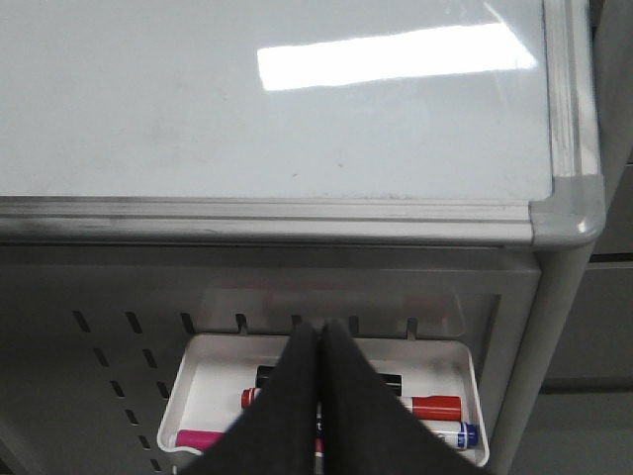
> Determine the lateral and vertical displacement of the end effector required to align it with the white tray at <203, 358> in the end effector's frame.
Left 0.084 metres and down 0.146 metres
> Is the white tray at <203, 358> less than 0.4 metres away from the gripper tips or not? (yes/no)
Yes
